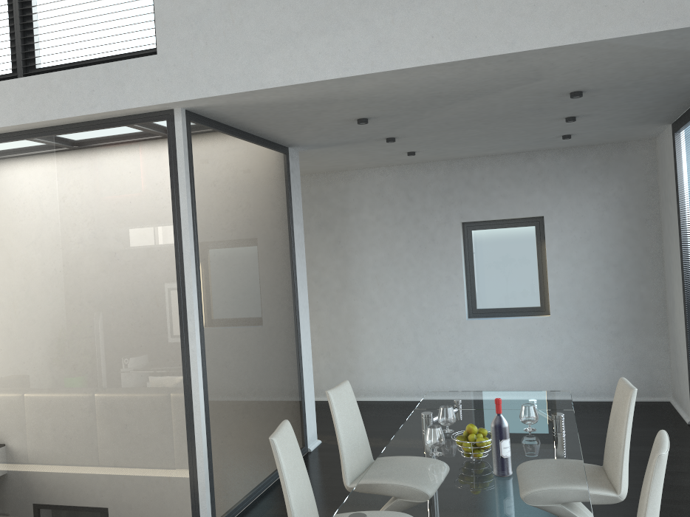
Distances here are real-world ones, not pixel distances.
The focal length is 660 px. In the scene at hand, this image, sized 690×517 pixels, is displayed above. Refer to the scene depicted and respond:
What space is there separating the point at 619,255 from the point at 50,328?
5.45m

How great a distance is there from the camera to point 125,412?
4.26 metres

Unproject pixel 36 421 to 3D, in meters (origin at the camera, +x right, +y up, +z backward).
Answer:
(-2.09, -1.10, -4.46)

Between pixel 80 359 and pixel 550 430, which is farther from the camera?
pixel 80 359

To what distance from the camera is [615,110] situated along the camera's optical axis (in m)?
5.05

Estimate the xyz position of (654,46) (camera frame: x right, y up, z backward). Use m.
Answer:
(1.62, 1.11, -3.41)

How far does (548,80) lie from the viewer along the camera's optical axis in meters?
3.99

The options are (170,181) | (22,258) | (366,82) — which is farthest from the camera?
(22,258)

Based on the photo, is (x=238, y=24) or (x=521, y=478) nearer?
(x=521, y=478)

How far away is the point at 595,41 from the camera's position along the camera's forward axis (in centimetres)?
325

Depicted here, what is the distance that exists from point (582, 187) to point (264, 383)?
405 cm

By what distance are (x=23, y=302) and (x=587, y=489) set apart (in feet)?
12.2

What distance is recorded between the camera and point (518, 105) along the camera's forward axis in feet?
15.2

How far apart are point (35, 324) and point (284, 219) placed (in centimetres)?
211

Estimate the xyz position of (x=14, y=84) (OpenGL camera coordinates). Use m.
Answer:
(-2.15, 1.13, -4.26)

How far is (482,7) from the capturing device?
339 cm

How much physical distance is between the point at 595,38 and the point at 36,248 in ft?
12.1

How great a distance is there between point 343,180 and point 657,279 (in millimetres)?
3555

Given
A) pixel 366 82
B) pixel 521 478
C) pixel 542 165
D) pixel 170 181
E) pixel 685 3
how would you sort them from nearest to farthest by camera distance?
pixel 521 478 → pixel 685 3 → pixel 366 82 → pixel 170 181 → pixel 542 165

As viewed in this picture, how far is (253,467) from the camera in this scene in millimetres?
4769

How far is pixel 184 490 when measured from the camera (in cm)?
414

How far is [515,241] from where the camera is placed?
7354 mm

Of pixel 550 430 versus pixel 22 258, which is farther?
pixel 22 258
